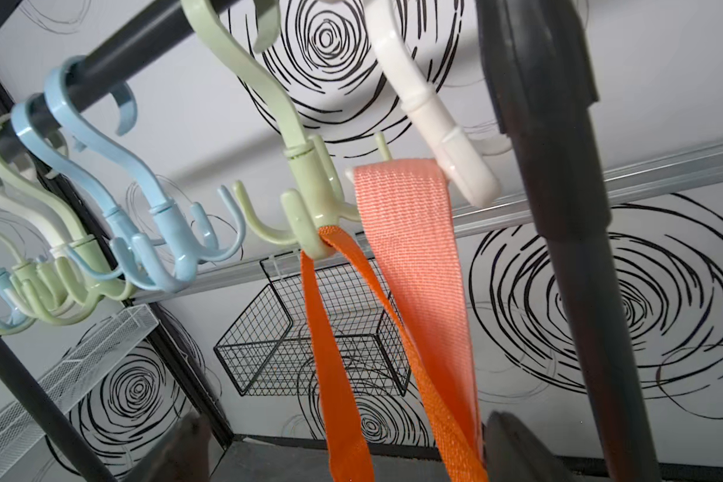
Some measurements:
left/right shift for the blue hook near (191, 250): 10 cm left
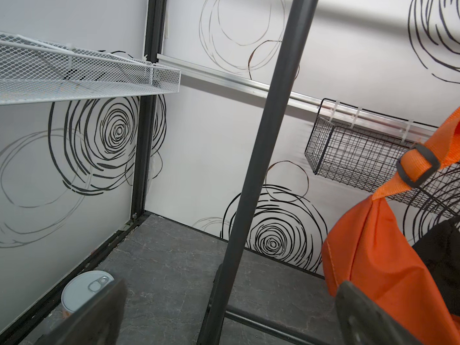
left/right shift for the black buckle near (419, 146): 17 cm right
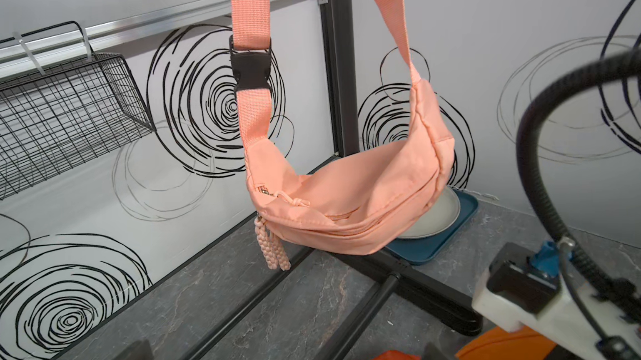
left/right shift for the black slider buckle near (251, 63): 4 cm left
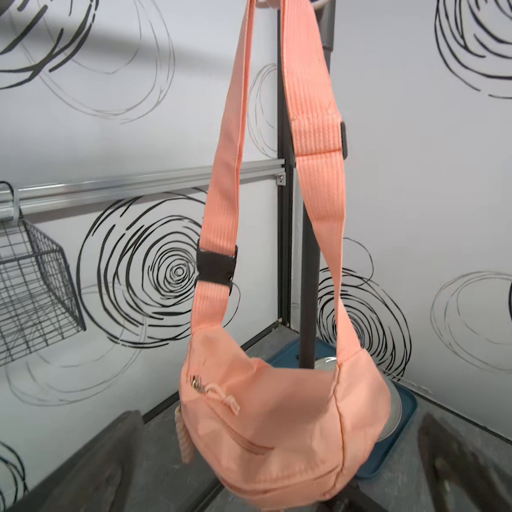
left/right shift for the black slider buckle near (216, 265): 6 cm left
